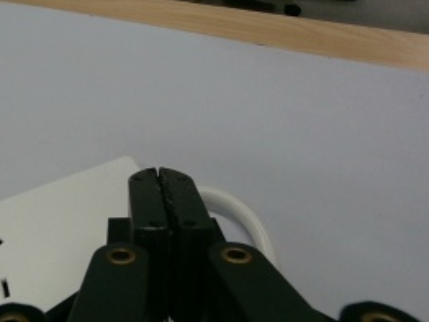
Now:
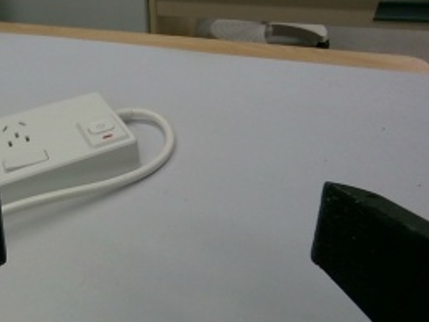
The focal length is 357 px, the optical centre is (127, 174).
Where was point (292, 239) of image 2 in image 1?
out of view
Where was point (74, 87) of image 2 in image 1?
[84, 113]
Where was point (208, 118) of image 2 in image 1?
[324, 202]
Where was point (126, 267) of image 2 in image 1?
out of view
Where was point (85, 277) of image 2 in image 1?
out of view
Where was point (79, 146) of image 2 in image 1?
out of view
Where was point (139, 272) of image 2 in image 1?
out of view
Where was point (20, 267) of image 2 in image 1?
out of view
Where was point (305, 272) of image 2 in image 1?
out of view
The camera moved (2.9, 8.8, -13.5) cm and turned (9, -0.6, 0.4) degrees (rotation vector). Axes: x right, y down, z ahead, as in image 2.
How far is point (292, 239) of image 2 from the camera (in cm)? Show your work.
In image 1: out of view, so can't triangulate
Depth ~ 19.9 cm
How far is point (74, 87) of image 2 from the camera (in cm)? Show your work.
In image 1: (84, 113)
Lens distortion: small
With the camera's turn undone = (84, 113) rotated by (-9, 0.6, -0.4) degrees = (88, 170)
Parallax in y = 170 - 87 = 83 px
Pixels from centre = 170 - 174 = -4 px
Depth = (focal length * move down - pixels from centre * move ahead) / parallax = (357 * 8.8 - (-4) * (-13.5)) / 83 = (3141.6 - 54) / 83 = 3087.6 / 83 = 37.2 cm
